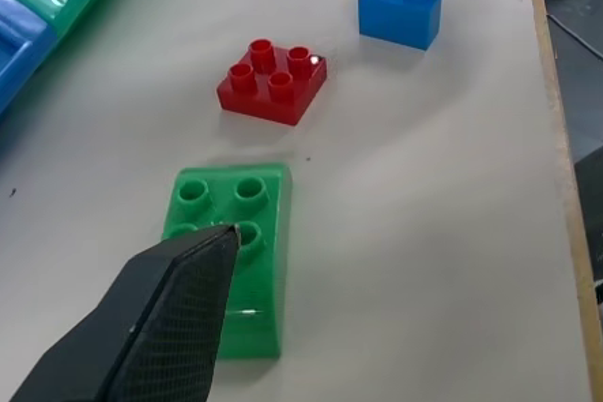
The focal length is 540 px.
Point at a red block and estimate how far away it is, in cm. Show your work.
Position in the image: (274, 82)
Opposite edges: (229, 70), (317, 90)
Size in pixels = √((317 - 229)² + (90 - 70)²) = 90 px
Actual size ≈ 3.4 cm
Distance from the camera = focal length × actual size / size in pixels = 540 × 3.4 / 90 = 20.4 cm
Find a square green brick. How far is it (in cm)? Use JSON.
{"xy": [247, 196], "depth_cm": 15.8}
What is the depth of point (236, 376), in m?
0.152
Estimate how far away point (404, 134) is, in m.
0.210
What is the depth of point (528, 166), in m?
0.197
